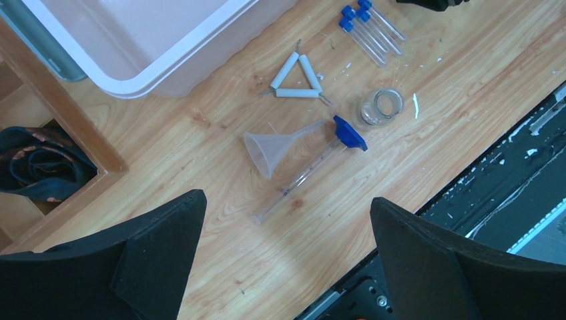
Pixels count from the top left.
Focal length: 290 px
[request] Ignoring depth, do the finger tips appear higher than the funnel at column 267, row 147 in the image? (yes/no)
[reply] No.
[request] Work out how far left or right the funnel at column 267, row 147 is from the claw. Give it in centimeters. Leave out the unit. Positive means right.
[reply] -2.6
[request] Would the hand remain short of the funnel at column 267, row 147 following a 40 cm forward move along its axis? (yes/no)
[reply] No.
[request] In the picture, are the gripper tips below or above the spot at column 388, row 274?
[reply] Above.
